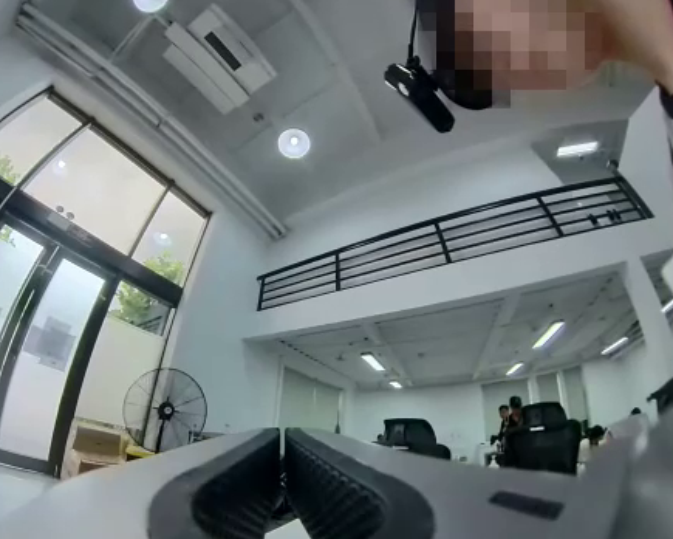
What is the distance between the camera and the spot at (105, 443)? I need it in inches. roughly 44 inches
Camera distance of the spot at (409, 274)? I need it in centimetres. roughly 315 centimetres
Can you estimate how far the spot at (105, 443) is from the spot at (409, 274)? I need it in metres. roughly 4.04 metres
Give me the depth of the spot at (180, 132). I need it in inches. roughly 118 inches
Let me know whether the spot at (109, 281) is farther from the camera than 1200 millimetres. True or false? true
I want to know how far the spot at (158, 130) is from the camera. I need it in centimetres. roughly 288 centimetres
